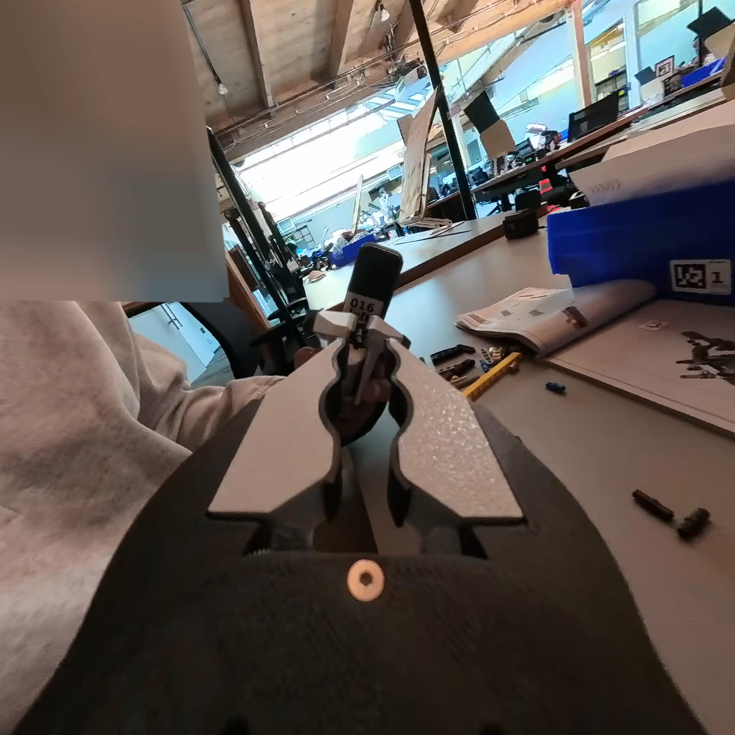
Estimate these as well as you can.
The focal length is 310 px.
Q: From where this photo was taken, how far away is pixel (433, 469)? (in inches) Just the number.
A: 2.9
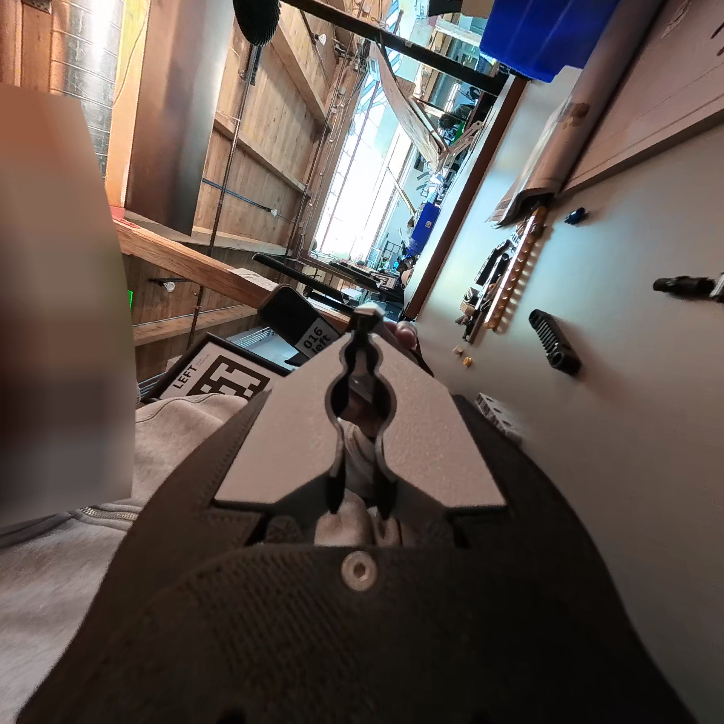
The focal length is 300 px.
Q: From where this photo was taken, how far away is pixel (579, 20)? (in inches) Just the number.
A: 9.0
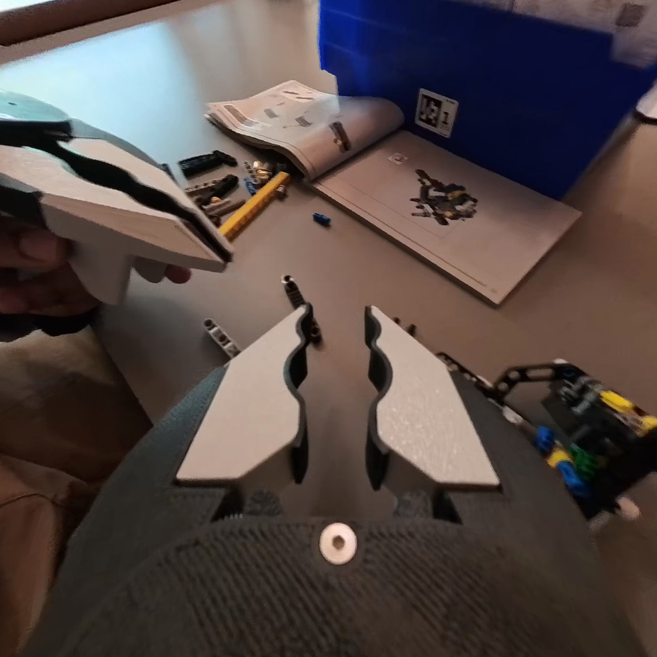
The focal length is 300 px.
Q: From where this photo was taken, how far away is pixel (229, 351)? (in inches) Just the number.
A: 7.4
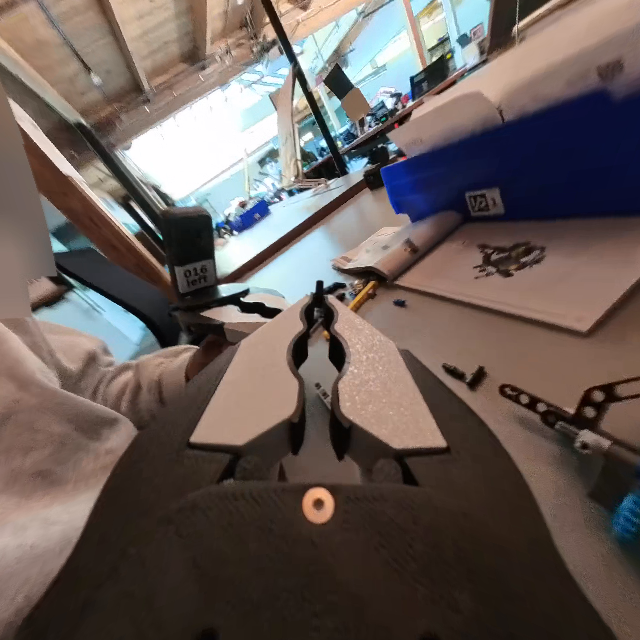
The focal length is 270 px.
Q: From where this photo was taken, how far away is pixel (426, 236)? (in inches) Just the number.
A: 13.1
